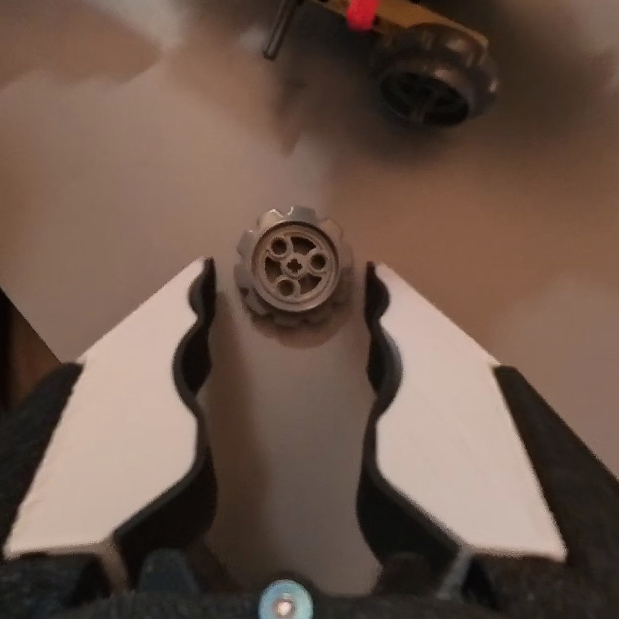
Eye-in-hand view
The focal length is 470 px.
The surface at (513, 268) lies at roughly 173 millimetres from the camera.
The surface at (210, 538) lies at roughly 167 millimetres from the camera.
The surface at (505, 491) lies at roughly 70 millimetres from the camera.
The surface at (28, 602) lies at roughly 55 millimetres from the camera.
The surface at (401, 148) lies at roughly 168 millimetres from the camera.
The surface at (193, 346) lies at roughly 99 millimetres from the camera.
